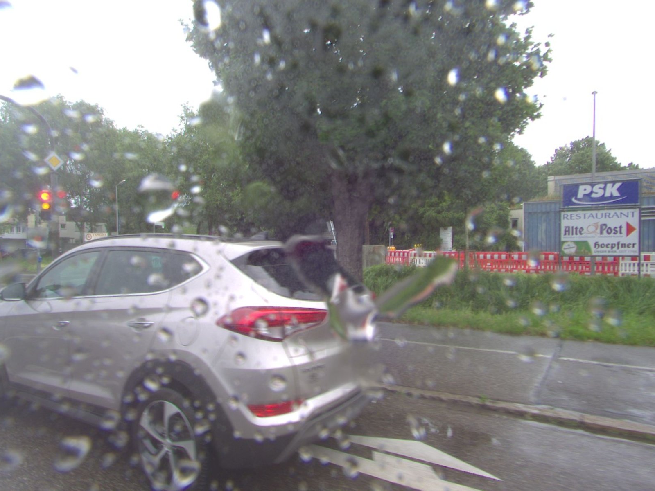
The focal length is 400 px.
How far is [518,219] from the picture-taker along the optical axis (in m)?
34.2

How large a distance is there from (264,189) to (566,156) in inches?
2362

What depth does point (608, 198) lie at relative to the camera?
1351cm

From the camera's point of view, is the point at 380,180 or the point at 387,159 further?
the point at 380,180

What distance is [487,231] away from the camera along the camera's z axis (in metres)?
31.8

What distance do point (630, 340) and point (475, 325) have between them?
7.32ft

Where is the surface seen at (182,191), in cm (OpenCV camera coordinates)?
(-1968, -709, 5369)

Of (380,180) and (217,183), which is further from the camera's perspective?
(217,183)

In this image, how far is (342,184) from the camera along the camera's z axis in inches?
336

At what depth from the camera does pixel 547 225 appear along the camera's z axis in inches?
1090

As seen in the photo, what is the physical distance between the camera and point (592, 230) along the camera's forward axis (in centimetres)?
1371

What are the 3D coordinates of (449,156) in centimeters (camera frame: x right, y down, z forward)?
(230, -163, 781)

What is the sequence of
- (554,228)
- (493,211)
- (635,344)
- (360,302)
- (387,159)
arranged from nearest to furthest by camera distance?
(360,302) < (635,344) < (387,159) < (554,228) < (493,211)

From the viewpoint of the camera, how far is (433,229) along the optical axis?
34.5 m

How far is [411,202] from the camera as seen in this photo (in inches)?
315

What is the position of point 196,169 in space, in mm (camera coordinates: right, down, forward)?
(-18368, -10205, 55371)

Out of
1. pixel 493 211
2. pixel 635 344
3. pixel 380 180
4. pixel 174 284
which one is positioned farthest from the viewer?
pixel 493 211

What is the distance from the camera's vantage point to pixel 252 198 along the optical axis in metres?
46.7

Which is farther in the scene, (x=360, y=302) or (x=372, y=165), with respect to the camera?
(x=372, y=165)

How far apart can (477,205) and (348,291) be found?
44.8ft

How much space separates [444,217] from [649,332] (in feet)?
86.2

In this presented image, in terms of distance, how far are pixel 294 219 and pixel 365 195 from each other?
40586mm

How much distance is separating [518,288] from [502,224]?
22.0 metres
